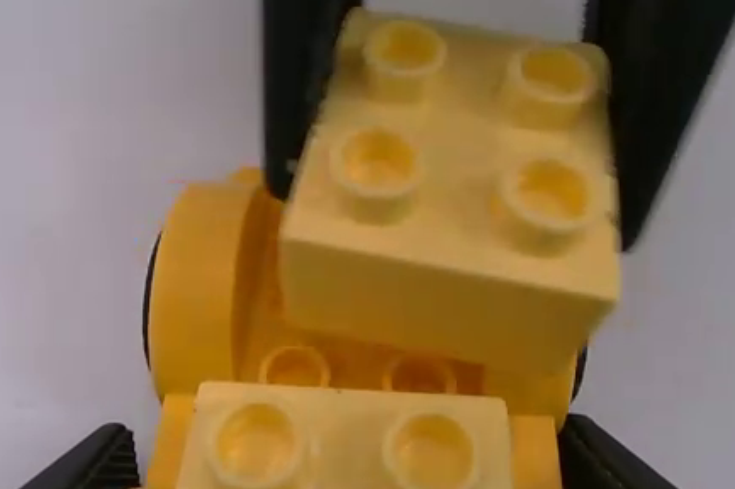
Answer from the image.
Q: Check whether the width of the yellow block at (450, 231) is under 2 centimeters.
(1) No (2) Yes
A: 1
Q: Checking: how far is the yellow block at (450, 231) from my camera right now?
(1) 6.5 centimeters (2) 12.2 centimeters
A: 1
